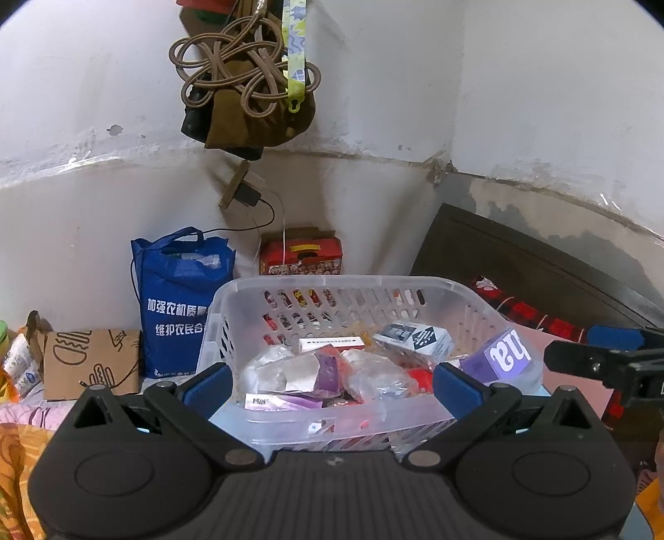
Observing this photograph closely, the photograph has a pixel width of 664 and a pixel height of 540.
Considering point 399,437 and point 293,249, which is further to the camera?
point 293,249

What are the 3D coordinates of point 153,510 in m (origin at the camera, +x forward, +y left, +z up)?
(0.038, 0.031, -0.038)

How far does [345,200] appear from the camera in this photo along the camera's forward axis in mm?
988

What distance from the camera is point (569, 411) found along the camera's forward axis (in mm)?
75

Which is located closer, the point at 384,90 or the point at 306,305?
the point at 306,305

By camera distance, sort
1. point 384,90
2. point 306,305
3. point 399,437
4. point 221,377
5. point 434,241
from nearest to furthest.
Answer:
point 221,377 → point 399,437 → point 306,305 → point 384,90 → point 434,241

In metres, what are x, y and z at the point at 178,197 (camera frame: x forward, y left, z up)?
(0.695, 0.390, 0.243)

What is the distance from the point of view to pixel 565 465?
4.5 centimetres

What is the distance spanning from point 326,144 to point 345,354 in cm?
76.6

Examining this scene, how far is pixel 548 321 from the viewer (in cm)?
77.6

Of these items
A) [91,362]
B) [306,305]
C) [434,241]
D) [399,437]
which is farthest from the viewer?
[434,241]

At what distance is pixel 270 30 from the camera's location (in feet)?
1.405

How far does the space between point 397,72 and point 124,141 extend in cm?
88.4

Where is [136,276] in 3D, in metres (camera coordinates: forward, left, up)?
(0.645, 0.472, 0.042)

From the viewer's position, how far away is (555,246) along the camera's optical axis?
850 millimetres

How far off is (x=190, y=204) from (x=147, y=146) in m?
0.197

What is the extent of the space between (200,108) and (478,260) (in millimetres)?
999

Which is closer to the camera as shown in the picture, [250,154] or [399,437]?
[399,437]

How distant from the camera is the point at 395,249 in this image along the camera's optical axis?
1.209 meters

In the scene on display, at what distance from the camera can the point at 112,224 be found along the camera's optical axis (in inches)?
24.30

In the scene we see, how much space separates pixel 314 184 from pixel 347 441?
84.1 centimetres

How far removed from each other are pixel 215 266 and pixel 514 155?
1071 millimetres

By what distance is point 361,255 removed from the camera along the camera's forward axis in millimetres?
1133
